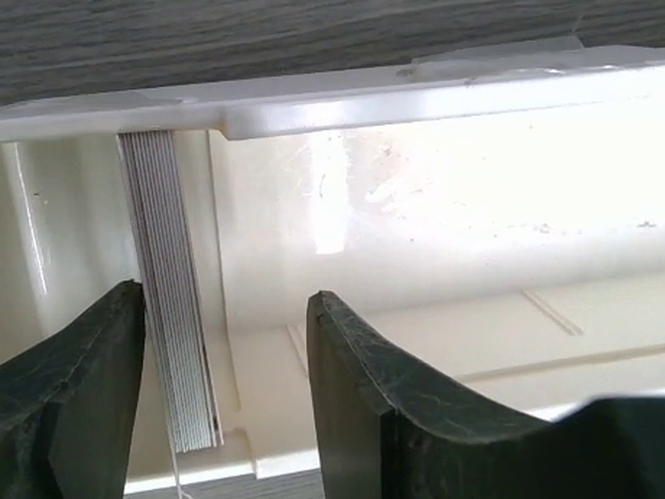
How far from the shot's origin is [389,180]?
0.684ft

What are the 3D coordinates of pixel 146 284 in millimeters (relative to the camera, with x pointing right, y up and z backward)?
(-40, -7, -129)

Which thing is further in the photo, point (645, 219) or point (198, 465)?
point (645, 219)

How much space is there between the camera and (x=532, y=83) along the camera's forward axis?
140 mm

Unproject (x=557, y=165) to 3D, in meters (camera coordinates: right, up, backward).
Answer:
(0.075, 0.029, -0.224)

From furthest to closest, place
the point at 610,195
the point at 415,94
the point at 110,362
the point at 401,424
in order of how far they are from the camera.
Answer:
the point at 610,195
the point at 415,94
the point at 110,362
the point at 401,424

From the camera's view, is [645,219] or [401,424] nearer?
[401,424]

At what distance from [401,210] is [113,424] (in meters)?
0.133

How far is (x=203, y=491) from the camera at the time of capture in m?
0.242

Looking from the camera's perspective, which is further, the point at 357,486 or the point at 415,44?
the point at 415,44

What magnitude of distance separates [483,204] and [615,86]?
0.080 metres

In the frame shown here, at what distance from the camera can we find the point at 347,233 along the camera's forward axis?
212mm

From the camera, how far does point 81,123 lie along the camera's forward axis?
4.41 inches

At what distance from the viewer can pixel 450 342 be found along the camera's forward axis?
0.718ft

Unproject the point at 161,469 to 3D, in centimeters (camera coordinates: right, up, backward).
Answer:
(-4.3, -5.5, -15.3)

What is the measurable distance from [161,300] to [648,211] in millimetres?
189

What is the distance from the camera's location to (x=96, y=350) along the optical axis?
9.6 centimetres

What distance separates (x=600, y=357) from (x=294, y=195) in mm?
111

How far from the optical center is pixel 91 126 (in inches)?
4.43

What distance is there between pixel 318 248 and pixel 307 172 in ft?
0.088

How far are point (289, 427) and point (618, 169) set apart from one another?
5.74 inches

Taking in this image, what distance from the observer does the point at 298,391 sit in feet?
0.624

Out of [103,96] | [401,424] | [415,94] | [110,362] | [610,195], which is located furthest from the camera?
[610,195]
